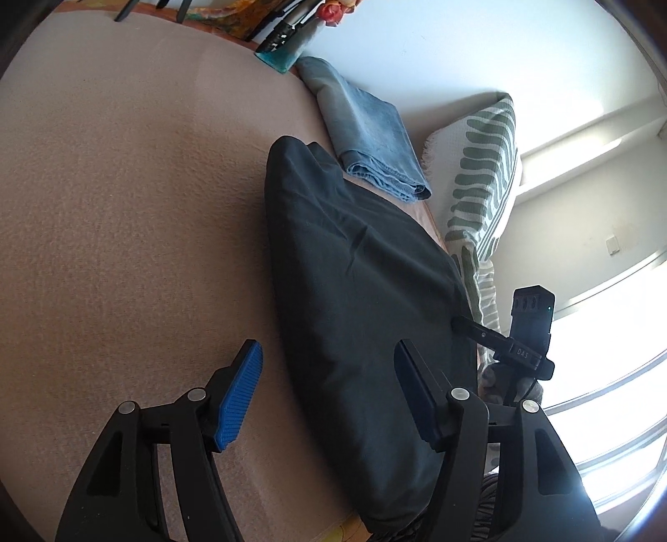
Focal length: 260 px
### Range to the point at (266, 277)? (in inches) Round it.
6 inches

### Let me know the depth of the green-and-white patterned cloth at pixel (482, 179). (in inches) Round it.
22 inches

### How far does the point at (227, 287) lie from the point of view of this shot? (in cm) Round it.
13 centimetres

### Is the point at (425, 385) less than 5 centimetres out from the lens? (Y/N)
N

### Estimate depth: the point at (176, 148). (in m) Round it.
0.13 metres

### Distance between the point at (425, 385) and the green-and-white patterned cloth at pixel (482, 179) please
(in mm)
696 millimetres

